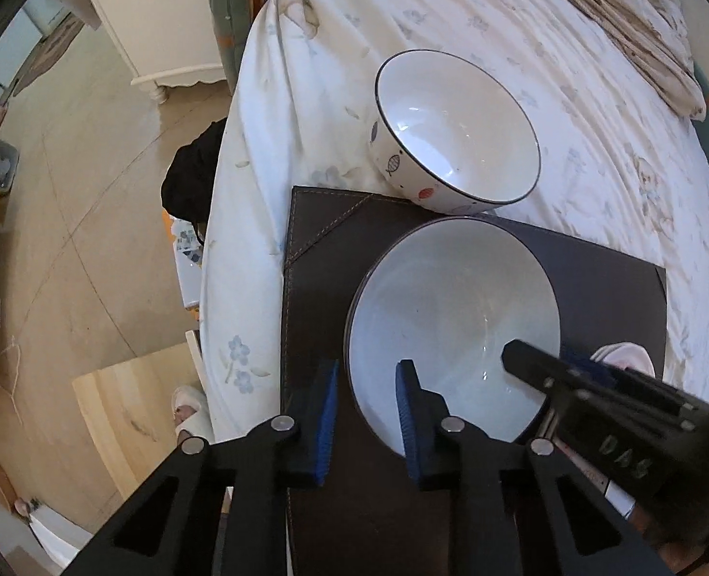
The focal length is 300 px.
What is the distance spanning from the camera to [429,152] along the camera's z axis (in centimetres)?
18.9

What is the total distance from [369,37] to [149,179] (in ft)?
2.170

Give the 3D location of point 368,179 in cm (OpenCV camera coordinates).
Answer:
(0.9, -6.8, 17.9)

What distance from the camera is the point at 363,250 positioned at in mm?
175

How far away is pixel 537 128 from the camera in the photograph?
0.218 meters

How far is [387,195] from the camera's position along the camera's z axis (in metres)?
0.180

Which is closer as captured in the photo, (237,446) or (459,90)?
(237,446)

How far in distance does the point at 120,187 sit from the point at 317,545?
0.845 metres

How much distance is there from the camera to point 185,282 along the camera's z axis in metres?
0.427

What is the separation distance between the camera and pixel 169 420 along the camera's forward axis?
0.415 m

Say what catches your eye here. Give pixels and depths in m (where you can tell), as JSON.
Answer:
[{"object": "beige tiled floor", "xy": [88, 213]}, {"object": "pale flowered sheet", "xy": [582, 126], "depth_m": 0.235}, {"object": "dark leather-like mat", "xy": [601, 281], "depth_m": 0.216}]

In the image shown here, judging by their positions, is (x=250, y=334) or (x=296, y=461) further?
(x=250, y=334)

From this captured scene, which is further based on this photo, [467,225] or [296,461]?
[467,225]

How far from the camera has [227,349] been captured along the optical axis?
166 millimetres

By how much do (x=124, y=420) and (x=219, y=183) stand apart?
533mm

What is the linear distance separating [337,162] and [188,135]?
26.25 inches

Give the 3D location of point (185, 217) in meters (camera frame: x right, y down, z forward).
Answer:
(-0.238, -0.100, 0.364)

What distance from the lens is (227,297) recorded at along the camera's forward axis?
0.553ft
